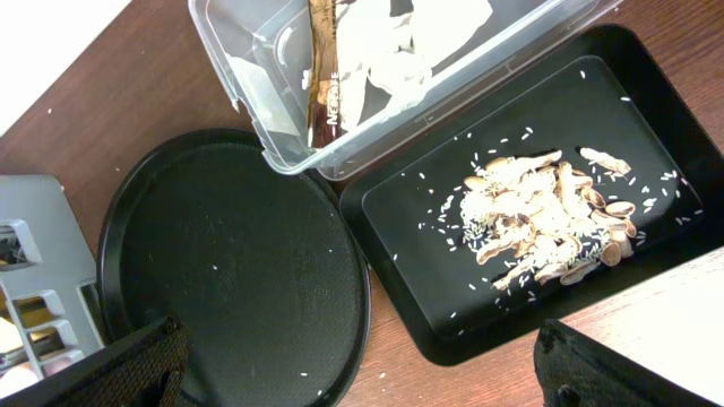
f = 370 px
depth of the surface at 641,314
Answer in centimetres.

around 30.7 centimeters

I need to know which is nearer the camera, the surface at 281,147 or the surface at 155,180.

the surface at 281,147

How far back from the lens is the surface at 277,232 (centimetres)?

around 40.4 centimeters

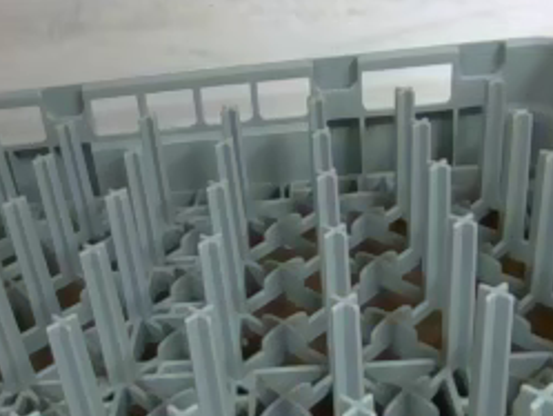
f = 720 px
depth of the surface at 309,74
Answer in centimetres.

around 49.7 centimeters

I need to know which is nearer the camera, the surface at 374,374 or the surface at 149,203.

the surface at 374,374

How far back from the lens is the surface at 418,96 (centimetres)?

around 52.3 centimeters

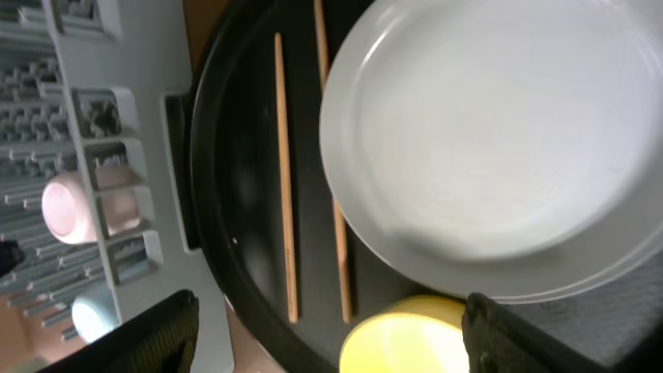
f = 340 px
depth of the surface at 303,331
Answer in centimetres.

around 30.6 centimeters

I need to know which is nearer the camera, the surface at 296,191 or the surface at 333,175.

the surface at 333,175

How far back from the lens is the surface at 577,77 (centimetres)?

around 16.3 centimeters

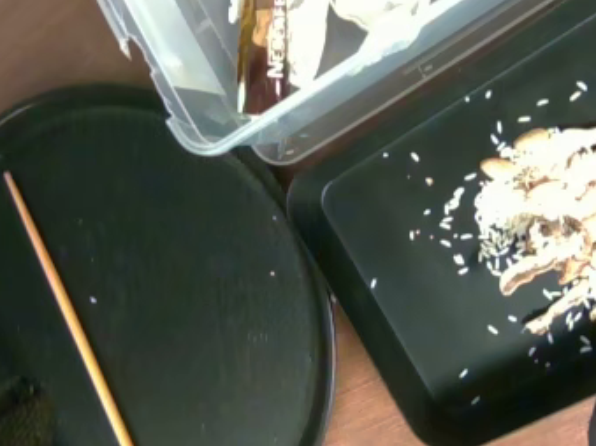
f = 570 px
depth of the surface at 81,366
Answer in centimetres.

around 44.9 centimeters

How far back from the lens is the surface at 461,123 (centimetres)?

around 34.2 centimeters

